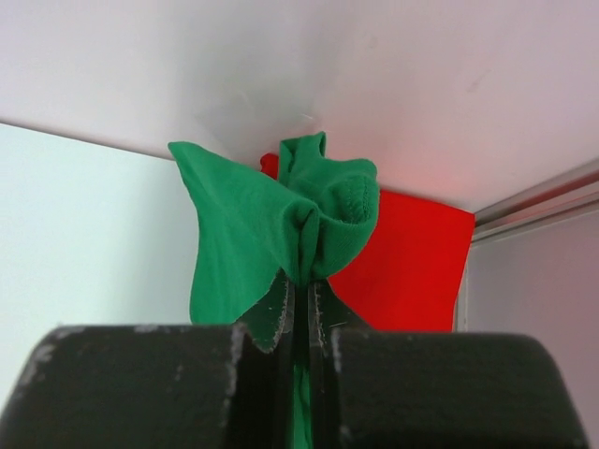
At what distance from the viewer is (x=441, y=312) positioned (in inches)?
15.35

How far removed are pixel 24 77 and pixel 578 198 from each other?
0.461m

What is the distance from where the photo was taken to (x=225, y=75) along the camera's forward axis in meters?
0.250

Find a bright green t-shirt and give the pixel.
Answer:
(239,234)

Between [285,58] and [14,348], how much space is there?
1.183ft

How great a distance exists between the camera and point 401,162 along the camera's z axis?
33.8 cm

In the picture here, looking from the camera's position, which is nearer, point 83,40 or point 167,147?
point 83,40

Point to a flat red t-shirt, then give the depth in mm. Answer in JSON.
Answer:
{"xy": [412, 257], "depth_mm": 396}

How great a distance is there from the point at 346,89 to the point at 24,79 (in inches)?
10.20

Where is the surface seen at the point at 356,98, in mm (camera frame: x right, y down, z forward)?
(36, -90, 255)

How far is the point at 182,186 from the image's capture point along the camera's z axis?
1.357 ft

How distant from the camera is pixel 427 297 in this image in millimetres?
389

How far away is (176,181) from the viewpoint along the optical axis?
16.28 inches

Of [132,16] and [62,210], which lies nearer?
[132,16]

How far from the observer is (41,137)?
1.280 ft

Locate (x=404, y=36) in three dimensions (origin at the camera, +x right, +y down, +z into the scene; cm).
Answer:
(5.4, -10.2, 19.4)

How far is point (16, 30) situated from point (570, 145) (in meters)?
0.390

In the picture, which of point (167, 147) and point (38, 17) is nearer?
point (38, 17)

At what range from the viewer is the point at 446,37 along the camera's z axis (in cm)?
19.0
